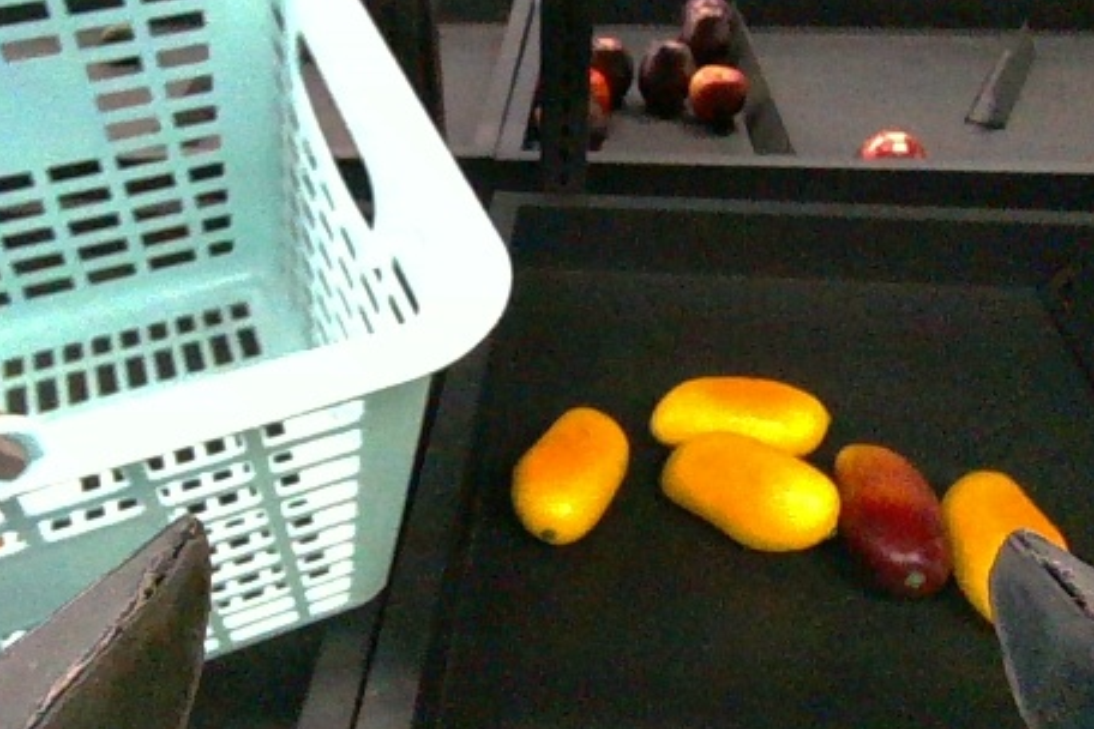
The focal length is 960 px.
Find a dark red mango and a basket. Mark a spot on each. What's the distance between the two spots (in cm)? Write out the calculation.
Dark red mango: at (893, 519), depth: about 59.0 cm
Basket: at (116, 238), depth: about 46.1 cm
Offset across the image: about 45.6 cm
Depth offset = 59.0 - 46.1 = 12.9 cm
Straight-line distance = sqrt(offset across the image^2 + depth offset^2) = sqrt(45.6^2 + 12.9^2) = 47.4 cm
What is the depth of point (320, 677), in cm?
48.6
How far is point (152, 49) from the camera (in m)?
0.403
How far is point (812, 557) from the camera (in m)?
0.617
